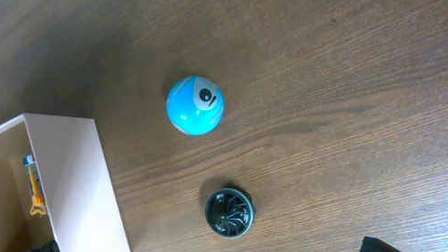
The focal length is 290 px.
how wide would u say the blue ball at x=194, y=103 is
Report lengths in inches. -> 2.2 inches
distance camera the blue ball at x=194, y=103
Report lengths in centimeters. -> 28.1 centimeters
